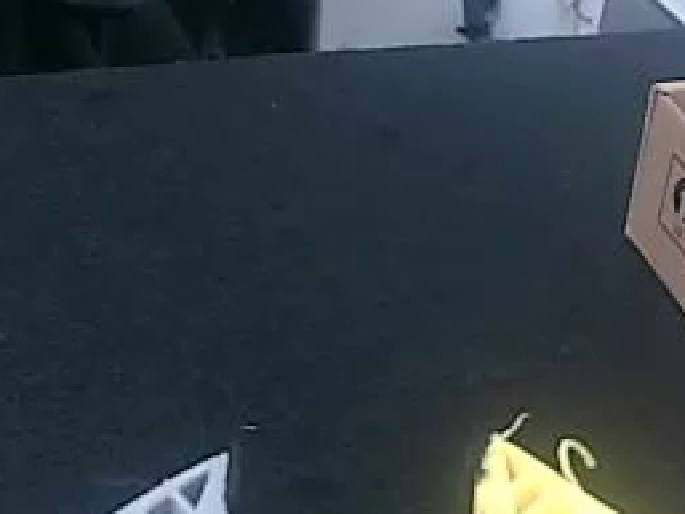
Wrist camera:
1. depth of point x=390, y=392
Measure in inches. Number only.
11.9
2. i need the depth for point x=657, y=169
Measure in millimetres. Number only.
332
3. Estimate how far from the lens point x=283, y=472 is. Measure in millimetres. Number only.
279
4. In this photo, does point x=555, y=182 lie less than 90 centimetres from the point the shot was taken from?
Yes
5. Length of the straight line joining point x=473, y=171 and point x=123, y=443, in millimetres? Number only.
150
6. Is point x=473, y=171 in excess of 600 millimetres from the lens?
No
